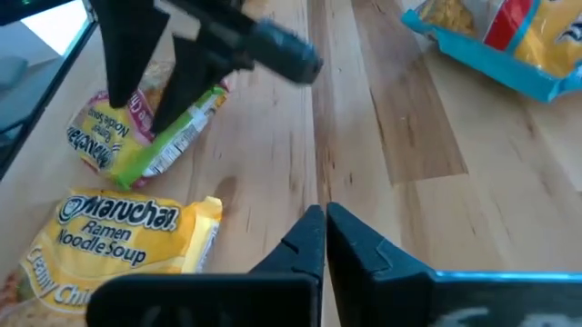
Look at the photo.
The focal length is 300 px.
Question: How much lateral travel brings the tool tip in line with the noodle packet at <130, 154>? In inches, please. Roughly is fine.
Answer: 5 inches left

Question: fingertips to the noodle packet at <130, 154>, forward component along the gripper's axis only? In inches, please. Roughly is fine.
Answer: About 4 inches

